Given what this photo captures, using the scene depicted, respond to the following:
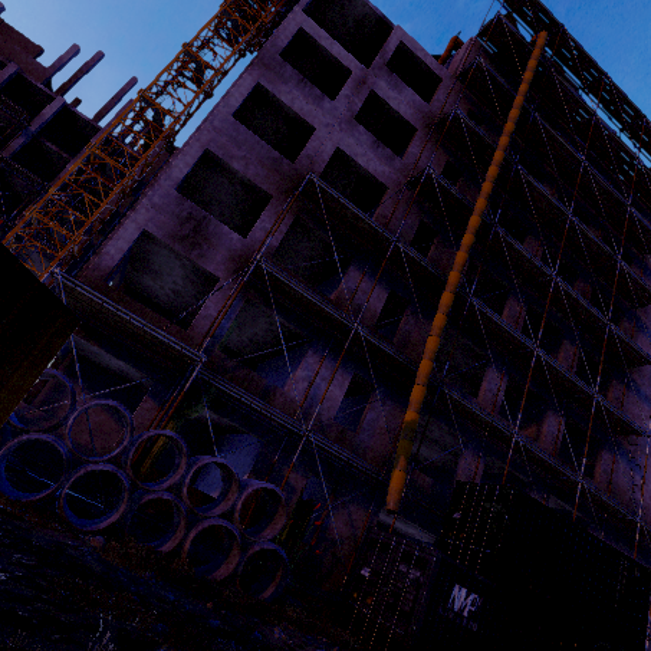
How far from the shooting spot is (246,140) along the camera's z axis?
56.9 ft

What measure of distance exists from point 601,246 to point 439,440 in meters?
13.2

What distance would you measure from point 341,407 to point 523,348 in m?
8.79

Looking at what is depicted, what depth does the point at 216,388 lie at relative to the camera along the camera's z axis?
14.4 metres

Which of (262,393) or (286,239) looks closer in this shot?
(262,393)

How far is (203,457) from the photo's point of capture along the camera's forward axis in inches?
397

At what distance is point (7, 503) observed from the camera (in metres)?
7.51

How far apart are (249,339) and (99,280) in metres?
8.38

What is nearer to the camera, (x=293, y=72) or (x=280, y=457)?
(x=280, y=457)

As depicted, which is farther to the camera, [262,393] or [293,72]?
[293,72]

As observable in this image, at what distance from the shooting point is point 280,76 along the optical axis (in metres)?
18.7

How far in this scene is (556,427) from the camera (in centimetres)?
2173

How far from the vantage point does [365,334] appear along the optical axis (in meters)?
16.1

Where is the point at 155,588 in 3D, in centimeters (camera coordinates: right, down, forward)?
(-261, 403, 710)

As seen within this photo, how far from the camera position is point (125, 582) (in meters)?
6.68

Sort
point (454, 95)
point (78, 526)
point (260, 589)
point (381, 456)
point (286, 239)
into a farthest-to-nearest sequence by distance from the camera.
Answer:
point (454, 95) → point (286, 239) → point (381, 456) → point (260, 589) → point (78, 526)

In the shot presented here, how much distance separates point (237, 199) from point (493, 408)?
14.1 metres

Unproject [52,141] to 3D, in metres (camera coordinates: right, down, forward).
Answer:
(-24.45, -16.49, 40.92)

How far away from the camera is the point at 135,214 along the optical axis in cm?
1487

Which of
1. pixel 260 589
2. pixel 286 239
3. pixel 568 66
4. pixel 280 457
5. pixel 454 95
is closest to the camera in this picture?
pixel 260 589

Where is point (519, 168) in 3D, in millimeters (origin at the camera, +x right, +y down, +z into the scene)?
(9216, -7460, 21792)

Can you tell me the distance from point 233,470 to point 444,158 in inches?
721

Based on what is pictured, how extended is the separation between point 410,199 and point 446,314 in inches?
258
